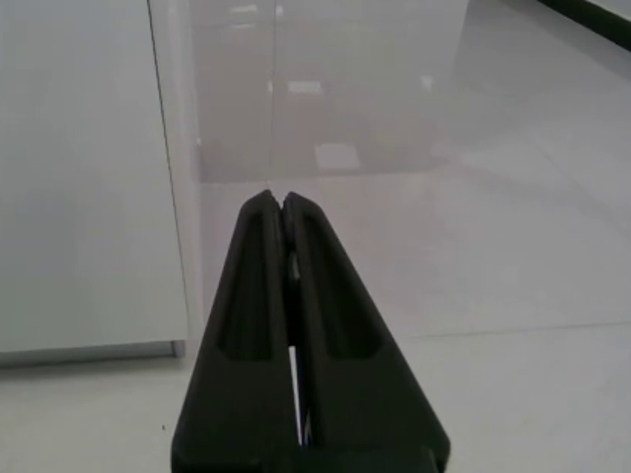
pixel (544,141) depth from viewpoint:
135.0 centimetres
d(pixel (470,81), pixel (42,357)):
134.4 centimetres
closer to viewer pixel (470,81) vs pixel (282,46):
pixel (282,46)
depth to pixel (529,94):
150.2 centimetres
depth of pixel (42,357):
78.5 centimetres
estimated depth of pixel (337,80):
113.9 centimetres
